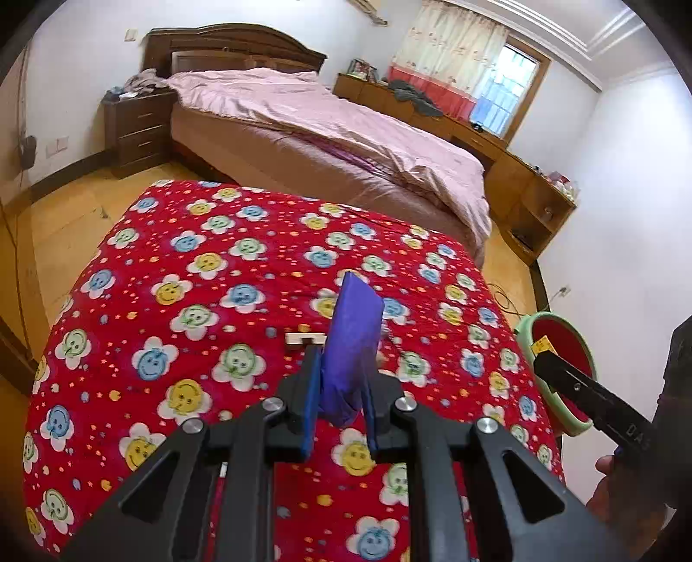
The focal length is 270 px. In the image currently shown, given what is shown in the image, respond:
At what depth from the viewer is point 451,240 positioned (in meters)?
0.486

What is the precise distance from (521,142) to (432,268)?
11.262ft

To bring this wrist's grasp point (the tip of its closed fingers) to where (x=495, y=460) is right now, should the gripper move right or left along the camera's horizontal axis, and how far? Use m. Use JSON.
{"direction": "right", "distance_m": 0.039}

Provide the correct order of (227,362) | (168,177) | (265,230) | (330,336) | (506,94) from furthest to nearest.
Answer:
(506,94) → (168,177) → (265,230) → (227,362) → (330,336)

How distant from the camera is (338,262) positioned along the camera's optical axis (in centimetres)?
32.1

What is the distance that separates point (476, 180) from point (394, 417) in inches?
63.79

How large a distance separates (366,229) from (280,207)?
13.3 cm

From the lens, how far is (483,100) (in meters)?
2.493

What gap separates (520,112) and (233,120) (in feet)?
10.900

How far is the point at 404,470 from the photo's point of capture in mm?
171

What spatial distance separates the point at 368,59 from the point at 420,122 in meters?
1.346

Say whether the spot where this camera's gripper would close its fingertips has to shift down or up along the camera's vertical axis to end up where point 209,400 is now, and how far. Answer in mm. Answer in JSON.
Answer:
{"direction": "down", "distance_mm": 50}

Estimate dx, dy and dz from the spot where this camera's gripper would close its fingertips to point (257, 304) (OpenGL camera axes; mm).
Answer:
(-80, 17, -110)

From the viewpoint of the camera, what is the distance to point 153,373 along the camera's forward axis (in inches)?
6.28

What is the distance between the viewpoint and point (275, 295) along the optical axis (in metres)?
0.255

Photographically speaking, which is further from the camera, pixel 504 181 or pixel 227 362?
pixel 504 181

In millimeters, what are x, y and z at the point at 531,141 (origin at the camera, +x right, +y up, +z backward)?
(2349, 1806, -2330)

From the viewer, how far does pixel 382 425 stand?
71 millimetres

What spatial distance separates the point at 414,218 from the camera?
2.910 ft

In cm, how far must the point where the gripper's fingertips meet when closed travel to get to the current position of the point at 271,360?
10.0

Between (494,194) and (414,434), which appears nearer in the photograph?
(414,434)

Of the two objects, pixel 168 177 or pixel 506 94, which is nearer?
pixel 168 177

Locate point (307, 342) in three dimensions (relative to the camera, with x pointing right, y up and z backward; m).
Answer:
(-0.030, -0.048, -0.224)

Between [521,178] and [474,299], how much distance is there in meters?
2.845

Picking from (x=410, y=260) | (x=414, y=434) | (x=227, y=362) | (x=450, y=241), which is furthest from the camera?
(x=450, y=241)

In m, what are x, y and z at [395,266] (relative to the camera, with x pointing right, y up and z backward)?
(0.070, 0.027, -0.355)

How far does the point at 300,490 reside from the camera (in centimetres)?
14.1
